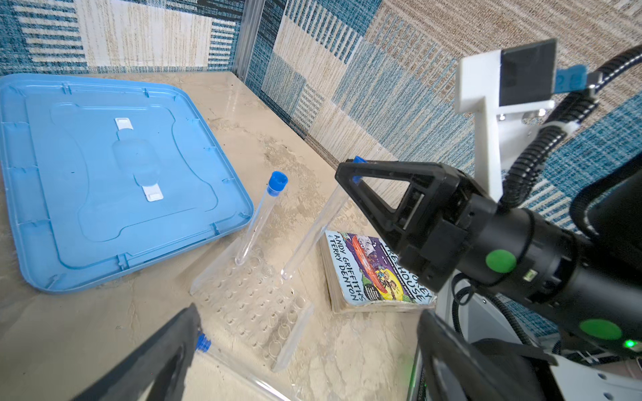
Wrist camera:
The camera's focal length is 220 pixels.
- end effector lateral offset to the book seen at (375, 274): Right by 118mm.
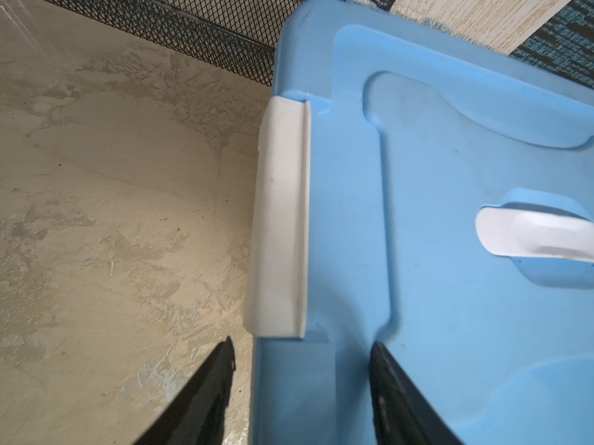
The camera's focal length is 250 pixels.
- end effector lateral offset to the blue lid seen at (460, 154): Right by 89mm.
